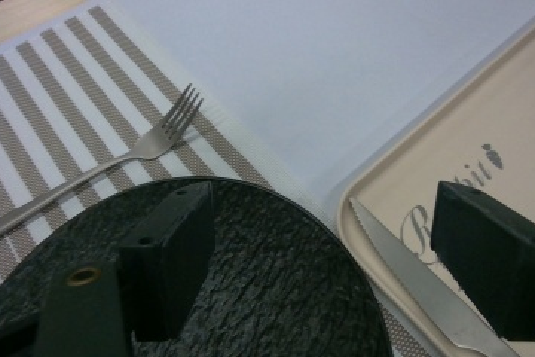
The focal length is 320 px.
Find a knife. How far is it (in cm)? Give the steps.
Position in the image: (468, 332)
Edge pixels: (413, 297), (434, 276)
Span in pixels = √((434 - 413)² + (297 - 276)²) = 30 px
True span ≈ 1.8 cm
Distance from the camera = focal length × true span / span in pixels = 320 × 1.8 / 30 = 19.2 cm
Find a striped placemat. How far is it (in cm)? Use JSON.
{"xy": [80, 85], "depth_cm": 26.4}
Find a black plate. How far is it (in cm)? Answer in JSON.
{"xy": [284, 304], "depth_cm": 17.4}
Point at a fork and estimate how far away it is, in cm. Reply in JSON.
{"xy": [164, 134], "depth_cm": 24.0}
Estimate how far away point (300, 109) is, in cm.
25.0
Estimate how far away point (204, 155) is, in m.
0.233
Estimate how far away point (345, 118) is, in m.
0.246
